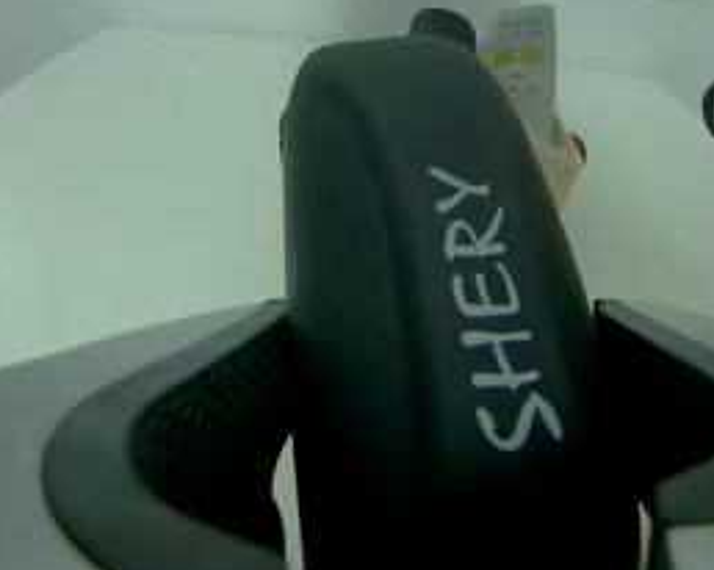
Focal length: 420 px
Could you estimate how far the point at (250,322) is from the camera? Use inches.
4.7 inches
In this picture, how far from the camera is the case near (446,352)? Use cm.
9.3 centimetres
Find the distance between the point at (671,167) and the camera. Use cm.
33.3 centimetres
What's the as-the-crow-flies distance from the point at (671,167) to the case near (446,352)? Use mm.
392 millimetres
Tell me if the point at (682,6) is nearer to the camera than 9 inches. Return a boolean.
false
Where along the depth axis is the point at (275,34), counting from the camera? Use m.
0.465 metres
